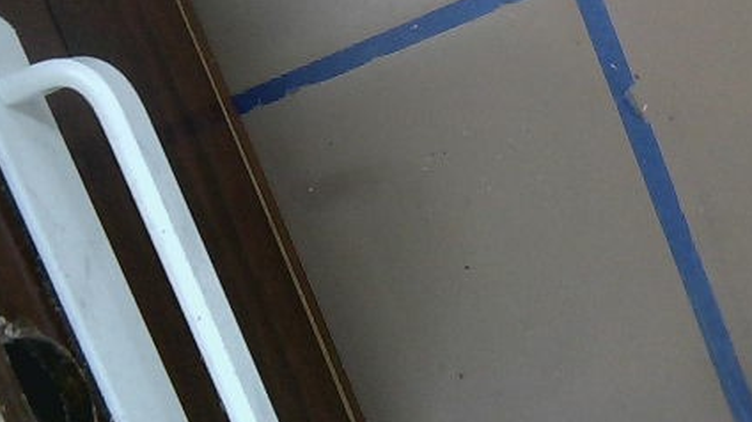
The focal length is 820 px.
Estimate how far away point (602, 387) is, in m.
0.36
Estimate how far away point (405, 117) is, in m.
0.36
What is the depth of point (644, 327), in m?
0.35
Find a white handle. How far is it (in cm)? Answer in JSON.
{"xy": [6, 87], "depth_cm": 21.4}
